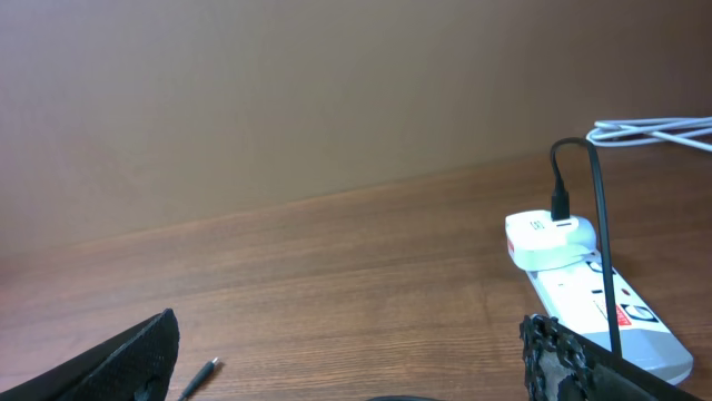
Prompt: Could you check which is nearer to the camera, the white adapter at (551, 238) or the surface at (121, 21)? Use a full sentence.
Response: Between the white adapter at (551, 238) and the surface at (121, 21), the one closer to the camera is the white adapter at (551, 238).

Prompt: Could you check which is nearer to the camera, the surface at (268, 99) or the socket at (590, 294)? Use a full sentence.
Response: Between the surface at (268, 99) and the socket at (590, 294), the one closer to the camera is the socket at (590, 294).

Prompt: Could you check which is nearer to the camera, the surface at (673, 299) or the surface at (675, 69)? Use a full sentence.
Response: Between the surface at (673, 299) and the surface at (675, 69), the one closer to the camera is the surface at (673, 299).

